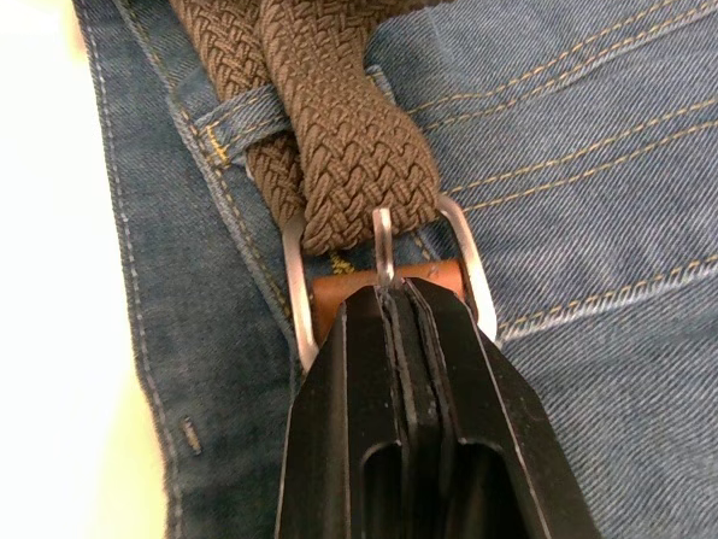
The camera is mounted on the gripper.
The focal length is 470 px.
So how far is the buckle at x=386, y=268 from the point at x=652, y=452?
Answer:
approximately 0.066 m
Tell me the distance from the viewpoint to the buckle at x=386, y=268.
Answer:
approximately 0.097 m
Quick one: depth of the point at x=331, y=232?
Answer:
approximately 0.097 m
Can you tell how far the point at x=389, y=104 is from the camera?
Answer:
approximately 0.106 m
